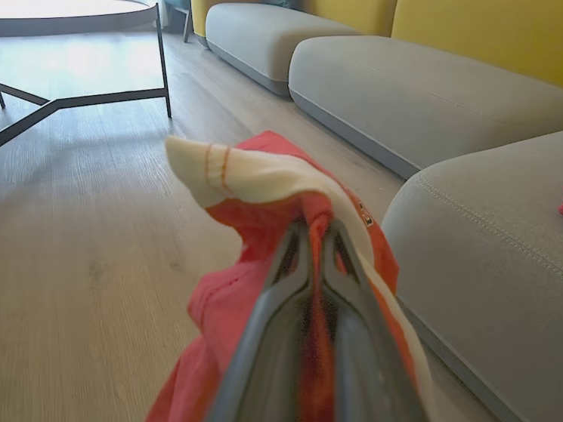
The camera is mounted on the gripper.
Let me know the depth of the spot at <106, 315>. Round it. Maybe 0.8 metres.
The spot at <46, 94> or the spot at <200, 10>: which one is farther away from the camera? The spot at <200, 10> is further away.
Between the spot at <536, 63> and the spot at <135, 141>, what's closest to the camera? Looks like the spot at <536, 63>.
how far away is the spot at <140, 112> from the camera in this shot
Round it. Around 1.6 metres.
